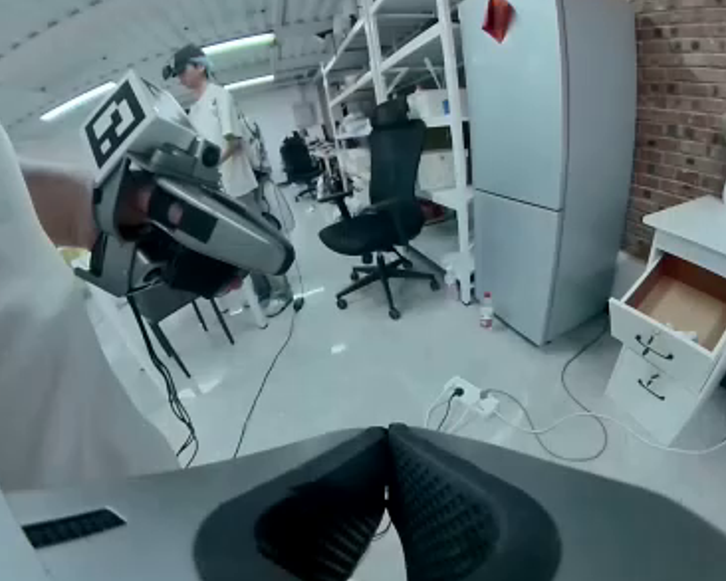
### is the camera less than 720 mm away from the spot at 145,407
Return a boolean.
false

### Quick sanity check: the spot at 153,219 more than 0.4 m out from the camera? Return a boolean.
false

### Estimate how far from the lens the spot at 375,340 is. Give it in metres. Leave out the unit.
1.659

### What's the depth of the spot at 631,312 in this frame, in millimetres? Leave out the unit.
636

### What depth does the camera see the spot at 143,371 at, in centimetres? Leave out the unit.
177.0

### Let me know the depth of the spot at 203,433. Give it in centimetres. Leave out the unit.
128.8

